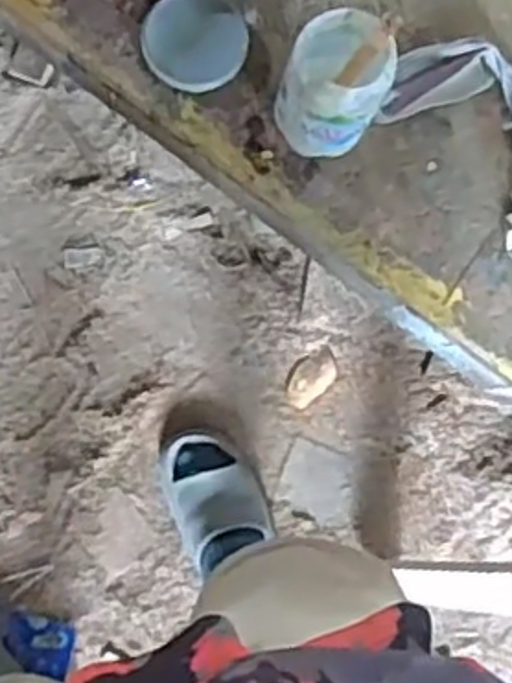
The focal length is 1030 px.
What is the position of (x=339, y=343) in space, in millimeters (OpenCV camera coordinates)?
(121, 0, 1536)

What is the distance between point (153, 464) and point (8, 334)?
11.42 inches

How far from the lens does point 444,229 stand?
2.475ft

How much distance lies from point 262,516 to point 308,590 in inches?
28.11

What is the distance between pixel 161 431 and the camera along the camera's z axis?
1542mm

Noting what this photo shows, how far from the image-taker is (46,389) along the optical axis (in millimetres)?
1543

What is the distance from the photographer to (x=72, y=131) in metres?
1.52

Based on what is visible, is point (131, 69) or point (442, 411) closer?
point (131, 69)

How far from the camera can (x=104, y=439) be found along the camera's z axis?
1.54 meters

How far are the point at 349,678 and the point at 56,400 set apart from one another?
1.05m

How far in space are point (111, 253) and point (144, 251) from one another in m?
0.05

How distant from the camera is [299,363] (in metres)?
1.55

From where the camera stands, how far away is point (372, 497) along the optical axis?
1552 millimetres

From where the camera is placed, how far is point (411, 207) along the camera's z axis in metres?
0.75

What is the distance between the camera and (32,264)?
1545mm

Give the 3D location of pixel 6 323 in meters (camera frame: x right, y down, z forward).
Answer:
(-0.376, -0.027, 1.539)

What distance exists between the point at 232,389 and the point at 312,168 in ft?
2.73

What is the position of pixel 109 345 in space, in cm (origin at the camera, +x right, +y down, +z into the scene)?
(-22.0, 0.5, 155.0)

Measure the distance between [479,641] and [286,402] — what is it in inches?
16.16
